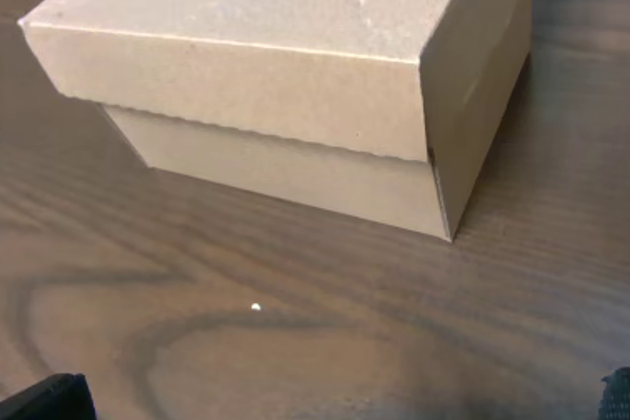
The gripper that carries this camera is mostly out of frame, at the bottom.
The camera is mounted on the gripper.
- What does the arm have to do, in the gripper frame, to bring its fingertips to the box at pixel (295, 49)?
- 1.5cm to the left / 4.7cm up / 11.1cm forward.
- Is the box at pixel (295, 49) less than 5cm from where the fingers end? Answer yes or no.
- No.
